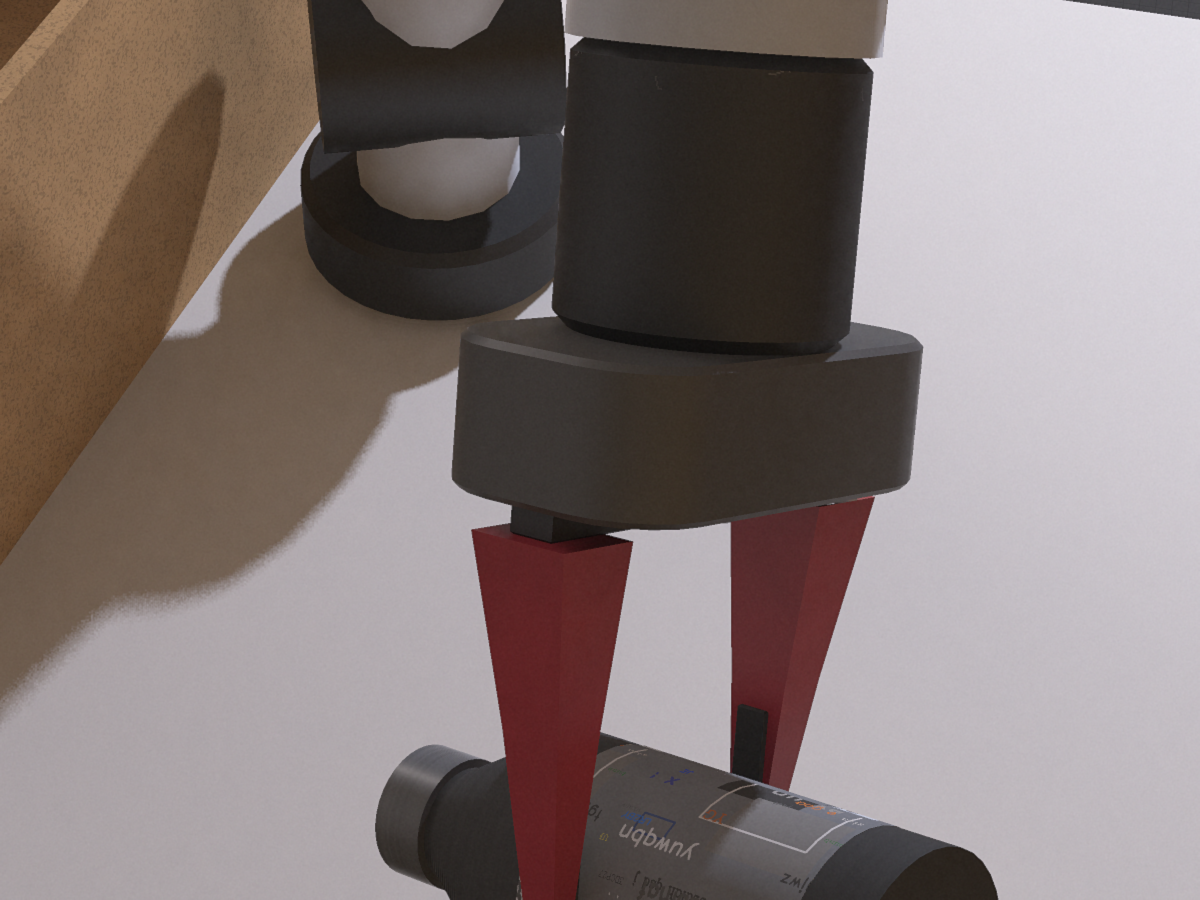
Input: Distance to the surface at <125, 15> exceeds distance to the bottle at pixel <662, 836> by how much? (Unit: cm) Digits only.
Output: 38.0
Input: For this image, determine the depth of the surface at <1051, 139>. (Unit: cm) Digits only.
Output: 110.2
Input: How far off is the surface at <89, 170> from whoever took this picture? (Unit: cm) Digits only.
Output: 91.8
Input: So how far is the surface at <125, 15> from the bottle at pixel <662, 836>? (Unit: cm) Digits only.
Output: 47.4
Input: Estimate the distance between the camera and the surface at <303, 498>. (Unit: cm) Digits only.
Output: 96.3
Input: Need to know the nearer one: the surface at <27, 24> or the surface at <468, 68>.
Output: surface at <468, 68>
